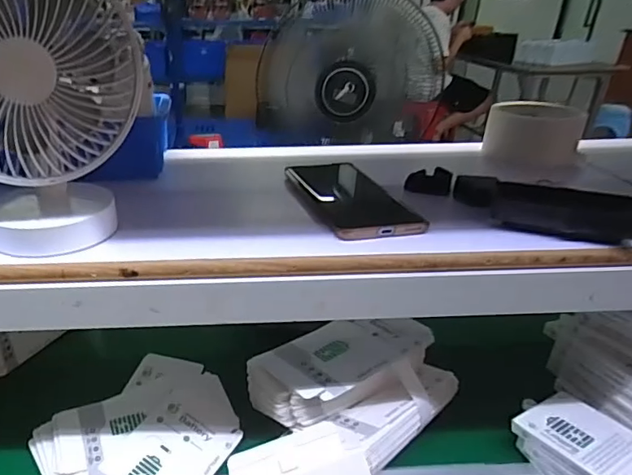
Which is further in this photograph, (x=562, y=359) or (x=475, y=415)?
(x=475, y=415)

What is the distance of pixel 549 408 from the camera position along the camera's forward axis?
21.16 inches

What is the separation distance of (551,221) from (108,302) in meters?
0.34

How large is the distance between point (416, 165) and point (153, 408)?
36.3 cm

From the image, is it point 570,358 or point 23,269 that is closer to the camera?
point 23,269

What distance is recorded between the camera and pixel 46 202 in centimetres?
39.9

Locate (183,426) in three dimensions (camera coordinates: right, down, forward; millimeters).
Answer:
(-134, 189, 484)

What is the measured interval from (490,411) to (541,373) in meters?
0.10

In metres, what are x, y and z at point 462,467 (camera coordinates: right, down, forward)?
(0.140, 0.227, 0.518)

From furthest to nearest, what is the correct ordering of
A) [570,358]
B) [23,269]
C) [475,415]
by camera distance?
1. [475,415]
2. [570,358]
3. [23,269]

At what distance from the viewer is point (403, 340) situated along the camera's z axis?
529 mm

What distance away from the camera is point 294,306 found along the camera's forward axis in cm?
38.9

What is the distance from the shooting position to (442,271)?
412 millimetres

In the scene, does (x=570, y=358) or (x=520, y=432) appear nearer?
(x=520, y=432)

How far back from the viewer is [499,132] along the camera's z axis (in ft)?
2.06

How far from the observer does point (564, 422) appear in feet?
1.72

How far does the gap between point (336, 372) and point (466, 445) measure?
0.20 m

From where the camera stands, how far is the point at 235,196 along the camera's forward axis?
21.26 inches

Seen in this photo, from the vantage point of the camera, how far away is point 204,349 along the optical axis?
22.49 inches

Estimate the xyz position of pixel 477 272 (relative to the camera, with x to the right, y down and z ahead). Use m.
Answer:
(0.119, 0.028, 0.416)

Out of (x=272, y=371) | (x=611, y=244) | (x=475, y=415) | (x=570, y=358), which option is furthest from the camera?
(x=475, y=415)

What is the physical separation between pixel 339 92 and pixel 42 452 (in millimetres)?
991

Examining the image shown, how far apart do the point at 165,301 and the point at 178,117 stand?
248.0cm
